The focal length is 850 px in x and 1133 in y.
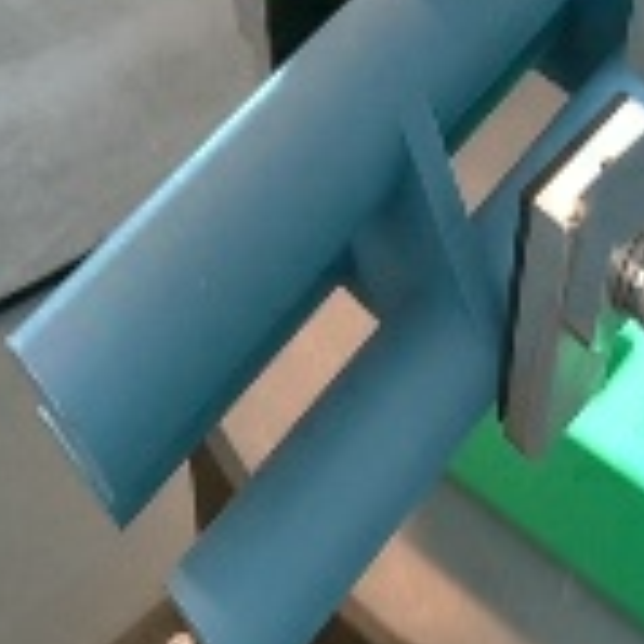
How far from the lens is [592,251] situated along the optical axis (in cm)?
11.2

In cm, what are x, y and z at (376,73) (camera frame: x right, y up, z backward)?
(0.8, 2.7, -12.7)

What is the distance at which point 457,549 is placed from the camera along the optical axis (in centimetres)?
33.5

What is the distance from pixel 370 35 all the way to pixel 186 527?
241 millimetres

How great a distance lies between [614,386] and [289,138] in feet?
0.77

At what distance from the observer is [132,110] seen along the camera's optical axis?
47.2cm

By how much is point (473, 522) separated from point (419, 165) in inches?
9.29

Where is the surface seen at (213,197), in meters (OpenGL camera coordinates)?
(-0.015, 0.013, -0.119)

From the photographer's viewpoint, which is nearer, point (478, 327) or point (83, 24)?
point (478, 327)

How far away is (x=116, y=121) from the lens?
467mm

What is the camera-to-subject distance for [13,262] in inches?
16.82

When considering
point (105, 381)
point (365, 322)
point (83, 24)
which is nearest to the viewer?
point (105, 381)

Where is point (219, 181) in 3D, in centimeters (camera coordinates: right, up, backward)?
(-1.4, 1.4, -12.0)

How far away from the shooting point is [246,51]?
513 millimetres

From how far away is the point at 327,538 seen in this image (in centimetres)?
12.5

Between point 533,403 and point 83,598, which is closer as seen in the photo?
point 533,403

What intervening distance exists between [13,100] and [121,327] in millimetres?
364

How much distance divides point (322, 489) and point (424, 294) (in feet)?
0.10

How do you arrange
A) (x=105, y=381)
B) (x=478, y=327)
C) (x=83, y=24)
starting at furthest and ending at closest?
1. (x=83, y=24)
2. (x=478, y=327)
3. (x=105, y=381)

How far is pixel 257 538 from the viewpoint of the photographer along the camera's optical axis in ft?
0.41

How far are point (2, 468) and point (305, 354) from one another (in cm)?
13.9

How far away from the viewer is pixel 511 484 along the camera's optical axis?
0.34 m
